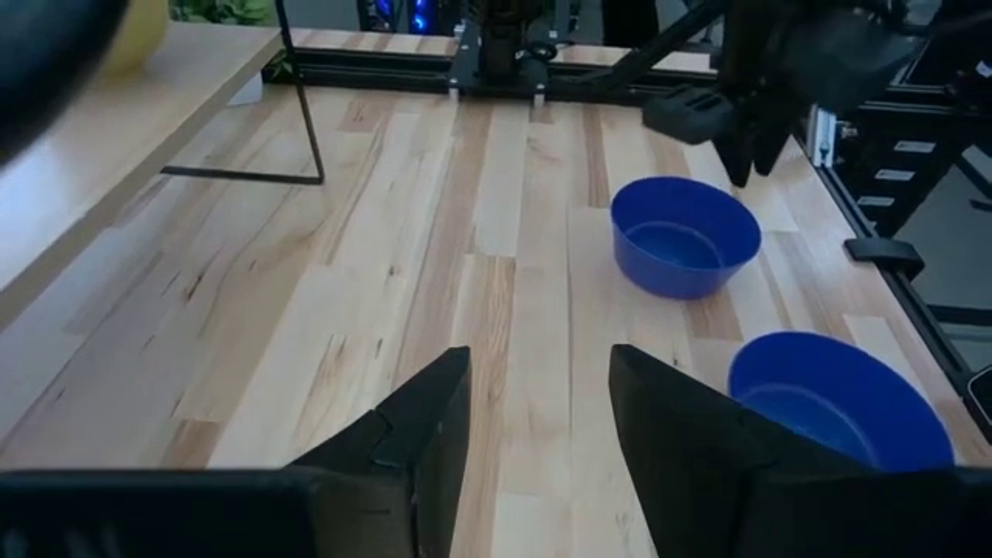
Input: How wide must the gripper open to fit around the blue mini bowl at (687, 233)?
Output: The width of the blue mini bowl at (687, 233) is 12.1 cm.
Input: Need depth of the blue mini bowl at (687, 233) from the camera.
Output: Looking through the camera, the blue mini bowl at (687, 233) is about 47.1 cm away.
